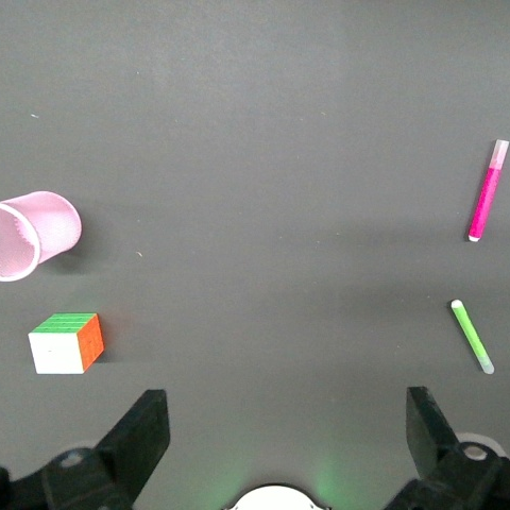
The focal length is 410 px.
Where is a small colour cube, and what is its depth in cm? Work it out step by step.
Location: (67, 342)
Opposite edges: (66, 313), (66, 373)
Apparent size = 373 − 313 = 60 px
Actual size ≈ 8.1 cm
Distance = focal length × actual size / apparent size = 410 × 8.1 / 60 = 55.4 cm
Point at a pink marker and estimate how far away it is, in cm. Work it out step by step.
Location: (487, 196)
Opposite edges: (473, 241), (503, 141)
Apparent size = √((503 − 473)² + (241 − 141)²) = 104 px
Actual size ≈ 13.1 cm
Distance = focal length × actual size / apparent size = 410 × 13.1 / 104 = 51.6 cm
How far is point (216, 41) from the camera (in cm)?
47.2
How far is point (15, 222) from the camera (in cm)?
51.8
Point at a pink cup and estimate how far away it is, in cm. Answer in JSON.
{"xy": [3, 244], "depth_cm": 49.7}
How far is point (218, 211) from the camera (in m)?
0.535
